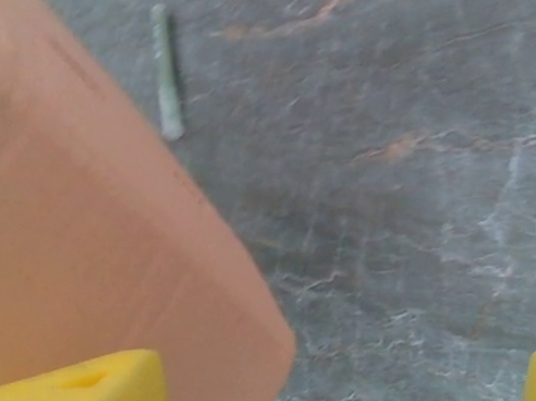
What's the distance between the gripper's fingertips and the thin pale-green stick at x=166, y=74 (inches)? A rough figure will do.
14
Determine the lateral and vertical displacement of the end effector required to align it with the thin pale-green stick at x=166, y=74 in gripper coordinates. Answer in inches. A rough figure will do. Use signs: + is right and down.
[-5, 2]
